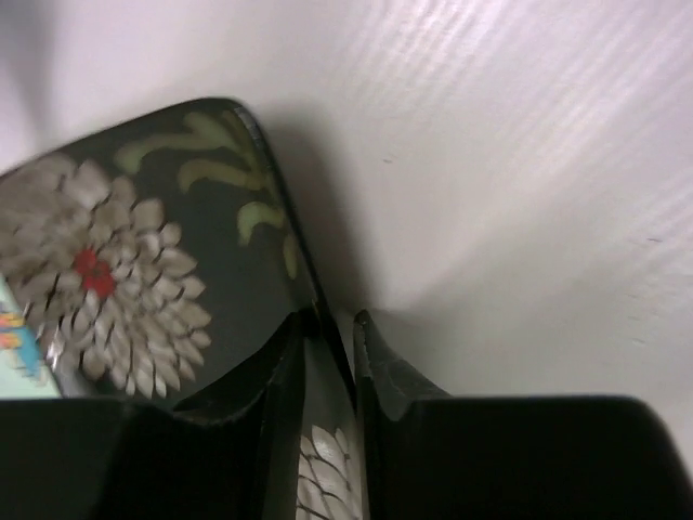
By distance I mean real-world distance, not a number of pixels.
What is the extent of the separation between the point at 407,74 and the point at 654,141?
2.49 inches

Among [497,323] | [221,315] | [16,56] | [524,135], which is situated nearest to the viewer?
[524,135]

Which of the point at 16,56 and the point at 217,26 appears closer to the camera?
the point at 217,26

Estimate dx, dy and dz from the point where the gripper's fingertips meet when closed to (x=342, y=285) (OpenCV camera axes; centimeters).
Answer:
(0.3, -1.1, 0.5)

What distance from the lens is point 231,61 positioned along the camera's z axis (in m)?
0.139

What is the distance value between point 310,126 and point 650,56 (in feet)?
0.295

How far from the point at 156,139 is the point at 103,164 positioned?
2.5 cm

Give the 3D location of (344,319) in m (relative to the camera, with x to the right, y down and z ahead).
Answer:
(-0.001, 0.021, 0.160)

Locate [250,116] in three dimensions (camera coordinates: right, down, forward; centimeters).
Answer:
(-3.1, -4.7, 13.6)

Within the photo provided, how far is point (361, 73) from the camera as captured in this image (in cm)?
12.3

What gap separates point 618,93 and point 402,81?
0.175 ft

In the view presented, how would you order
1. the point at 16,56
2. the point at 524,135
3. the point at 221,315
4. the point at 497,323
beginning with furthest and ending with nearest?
the point at 16,56 → the point at 221,315 → the point at 497,323 → the point at 524,135

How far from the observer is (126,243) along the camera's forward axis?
156 millimetres

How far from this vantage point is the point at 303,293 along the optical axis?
14.3 cm

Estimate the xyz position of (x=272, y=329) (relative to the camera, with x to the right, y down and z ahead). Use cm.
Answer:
(-2.7, 2.3, 15.0)

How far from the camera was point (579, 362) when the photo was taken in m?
0.127

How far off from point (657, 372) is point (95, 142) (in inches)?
7.51

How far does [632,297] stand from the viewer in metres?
0.114

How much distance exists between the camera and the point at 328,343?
0.468ft

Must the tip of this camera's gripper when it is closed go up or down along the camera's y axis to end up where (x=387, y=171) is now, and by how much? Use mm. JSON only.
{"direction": "up", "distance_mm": 47}

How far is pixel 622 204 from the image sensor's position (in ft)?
0.352

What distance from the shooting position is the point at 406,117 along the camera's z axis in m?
0.122

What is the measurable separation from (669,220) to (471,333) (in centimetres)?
6.2

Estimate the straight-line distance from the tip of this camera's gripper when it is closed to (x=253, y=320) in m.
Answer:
0.028

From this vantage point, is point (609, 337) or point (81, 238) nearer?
point (609, 337)

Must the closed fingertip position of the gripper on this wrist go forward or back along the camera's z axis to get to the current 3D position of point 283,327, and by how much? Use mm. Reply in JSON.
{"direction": "back", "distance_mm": 27}

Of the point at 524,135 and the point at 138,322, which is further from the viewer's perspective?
the point at 138,322
